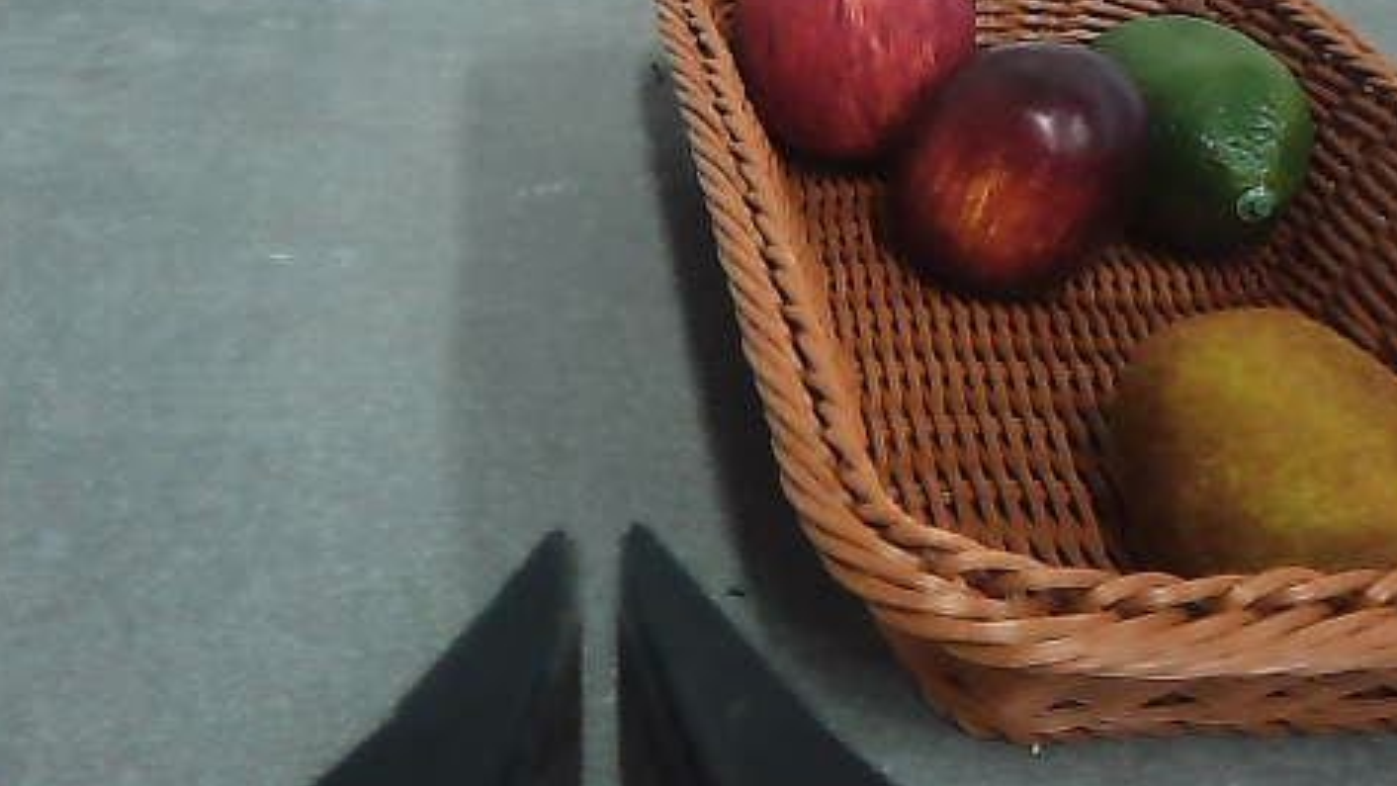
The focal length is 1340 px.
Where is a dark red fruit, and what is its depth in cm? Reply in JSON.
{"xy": [1021, 161], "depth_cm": 32.3}
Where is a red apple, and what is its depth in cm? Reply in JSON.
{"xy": [852, 22], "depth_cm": 36.5}
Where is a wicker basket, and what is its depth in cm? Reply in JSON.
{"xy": [980, 570], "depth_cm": 20.2}
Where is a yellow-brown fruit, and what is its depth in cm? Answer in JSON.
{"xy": [1288, 443], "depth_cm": 24.3}
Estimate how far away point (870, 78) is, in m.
0.370
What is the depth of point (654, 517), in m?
0.290
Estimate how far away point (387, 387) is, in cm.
32.2
